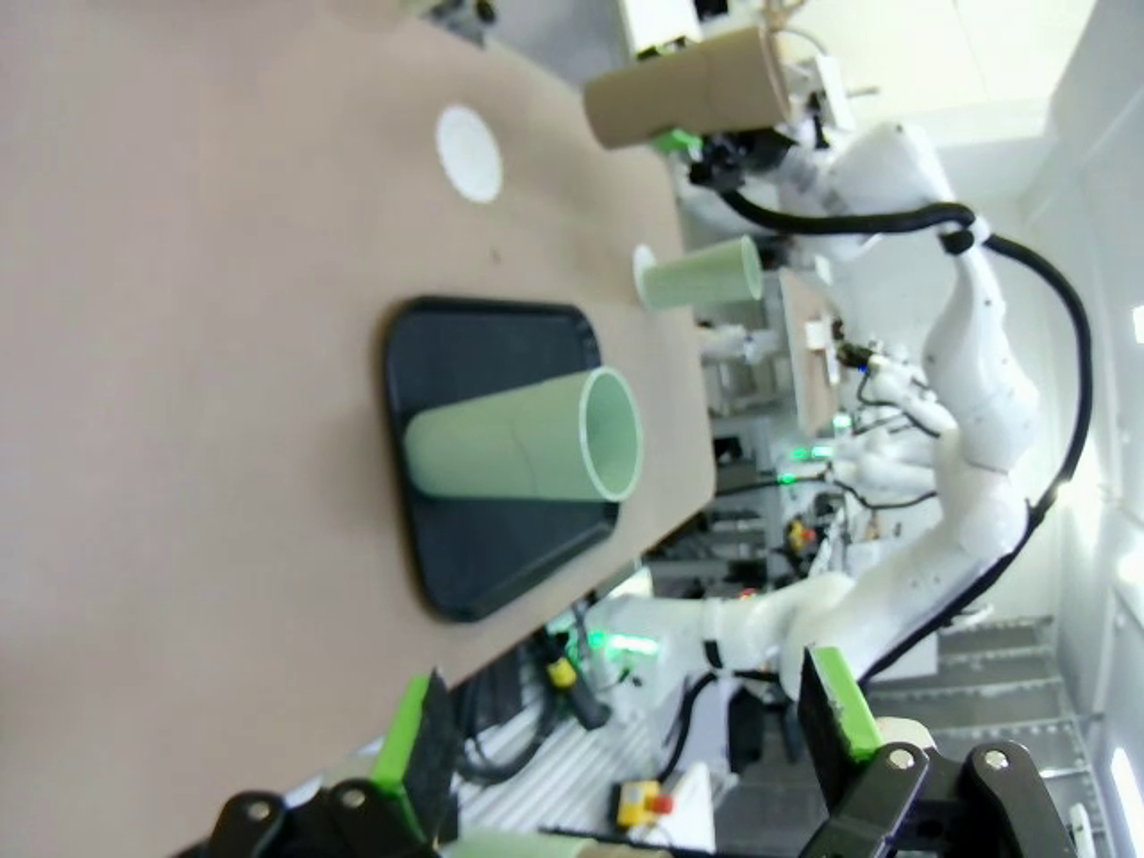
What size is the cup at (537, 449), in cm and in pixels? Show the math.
True size ~ 17.0 cm
Opposite edges: (412, 478), (640, 427)
Apparent size = sqrt((640 - 412)**2 + (478 - 427)**2) = 234 px
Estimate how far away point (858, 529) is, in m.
2.820
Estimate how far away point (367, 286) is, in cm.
45.5
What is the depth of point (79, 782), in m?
0.228
